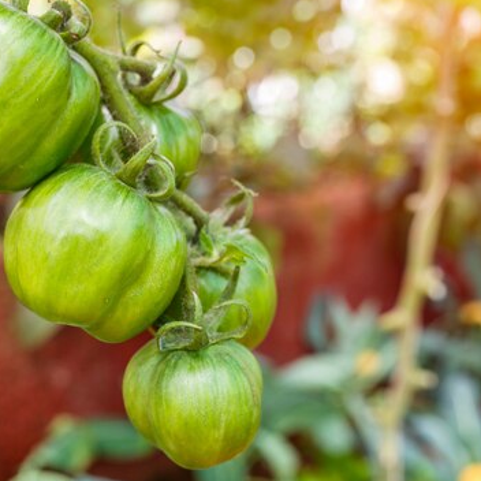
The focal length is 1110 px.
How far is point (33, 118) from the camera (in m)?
0.347
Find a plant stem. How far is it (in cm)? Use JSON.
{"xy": [129, 112], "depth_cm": 36.5}
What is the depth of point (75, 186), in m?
0.355
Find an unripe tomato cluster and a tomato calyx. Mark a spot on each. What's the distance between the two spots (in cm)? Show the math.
Unripe tomato cluster: pixel (100, 207), depth ≈ 35.1 cm
Tomato calyx: pixel (204, 321), depth ≈ 37.1 cm
Difference across the image ≈ 5.1 cm
Depth difference = 37.1 - 35.1 = 2.0 cm
Distance = √(difference across the image² + depth difference²) = √(5.1² + 2.0²) = 5.5 cm
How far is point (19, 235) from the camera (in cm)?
36.2
